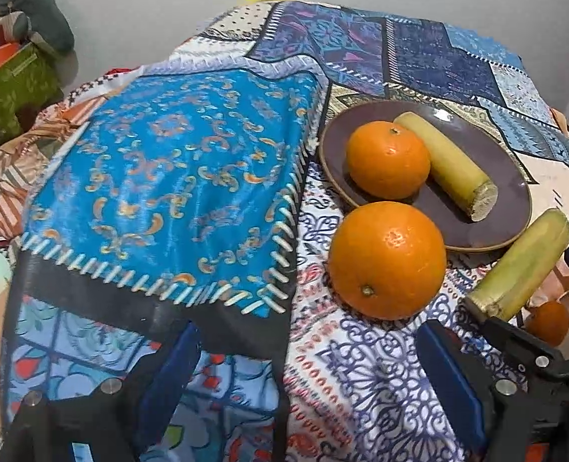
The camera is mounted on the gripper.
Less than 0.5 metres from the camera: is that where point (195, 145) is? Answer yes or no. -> Yes
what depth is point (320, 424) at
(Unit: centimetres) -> Approximately 11.8 centimetres
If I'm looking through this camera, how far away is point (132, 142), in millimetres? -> Approximately 207 millimetres
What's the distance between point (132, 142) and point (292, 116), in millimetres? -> Approximately 133 millimetres
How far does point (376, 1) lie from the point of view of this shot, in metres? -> Approximately 1.000 metres
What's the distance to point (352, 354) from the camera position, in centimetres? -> Approximately 15.2 centimetres
